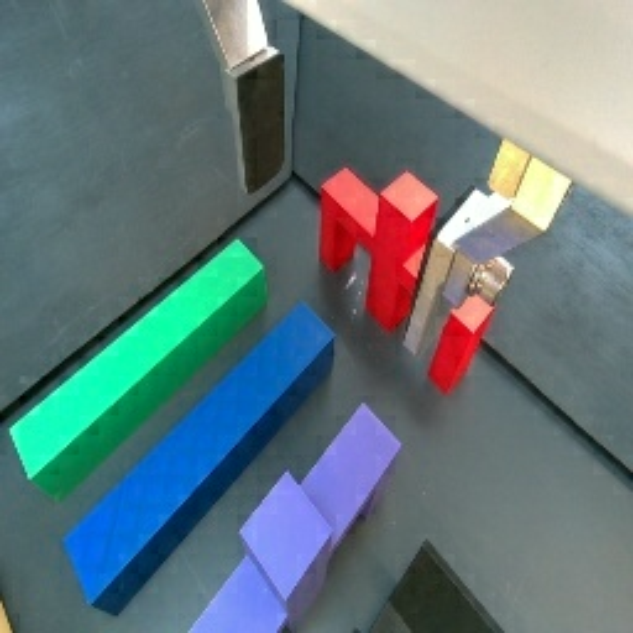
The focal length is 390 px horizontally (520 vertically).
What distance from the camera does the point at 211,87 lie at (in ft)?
1.244

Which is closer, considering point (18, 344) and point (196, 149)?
point (18, 344)

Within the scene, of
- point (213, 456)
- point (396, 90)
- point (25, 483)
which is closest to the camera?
point (213, 456)

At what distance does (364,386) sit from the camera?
32.0cm

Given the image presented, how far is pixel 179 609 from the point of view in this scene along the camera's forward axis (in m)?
0.246

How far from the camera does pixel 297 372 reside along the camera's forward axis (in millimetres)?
282

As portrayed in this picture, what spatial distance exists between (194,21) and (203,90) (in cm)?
5.0

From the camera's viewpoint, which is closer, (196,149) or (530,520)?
(530,520)

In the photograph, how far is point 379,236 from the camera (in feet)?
0.974

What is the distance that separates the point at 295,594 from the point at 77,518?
0.186 metres

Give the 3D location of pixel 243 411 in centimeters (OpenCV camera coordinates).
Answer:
(-4.5, 4.8, 26.8)

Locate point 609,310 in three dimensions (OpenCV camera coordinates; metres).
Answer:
(0.213, -0.005, 0.272)

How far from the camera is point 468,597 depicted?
0.217 metres

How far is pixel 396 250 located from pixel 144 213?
0.225 metres

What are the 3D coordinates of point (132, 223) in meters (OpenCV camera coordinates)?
(-0.157, -0.064, 0.343)

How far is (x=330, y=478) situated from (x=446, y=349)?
5.03 inches

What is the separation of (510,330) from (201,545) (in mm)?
275

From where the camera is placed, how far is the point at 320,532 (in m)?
0.172

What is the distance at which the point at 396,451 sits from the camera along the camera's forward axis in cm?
22.5

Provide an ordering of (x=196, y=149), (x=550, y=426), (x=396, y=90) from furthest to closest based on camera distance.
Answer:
(x=196, y=149), (x=396, y=90), (x=550, y=426)

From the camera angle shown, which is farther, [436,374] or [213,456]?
[436,374]

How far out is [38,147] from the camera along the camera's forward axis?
304mm

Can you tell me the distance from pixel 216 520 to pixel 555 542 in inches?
9.25
